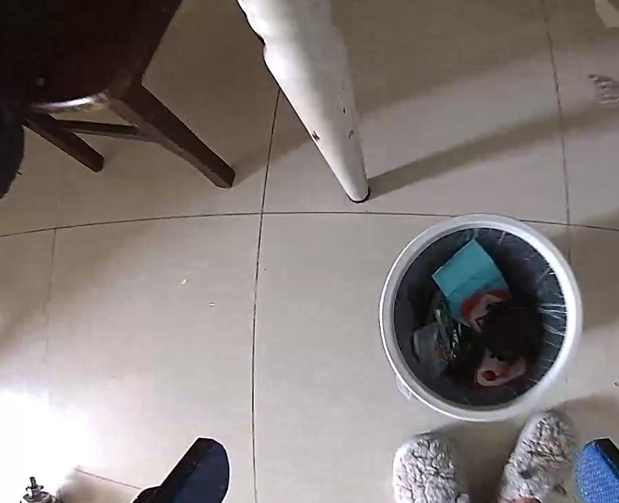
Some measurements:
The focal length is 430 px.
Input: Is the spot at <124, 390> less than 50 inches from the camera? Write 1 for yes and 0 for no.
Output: 1
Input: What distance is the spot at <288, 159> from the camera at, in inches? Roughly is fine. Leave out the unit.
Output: 34
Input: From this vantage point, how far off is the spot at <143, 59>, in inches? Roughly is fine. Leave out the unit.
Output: 20
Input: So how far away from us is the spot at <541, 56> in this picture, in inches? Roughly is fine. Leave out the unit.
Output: 31
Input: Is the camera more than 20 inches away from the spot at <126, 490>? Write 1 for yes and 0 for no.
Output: 1
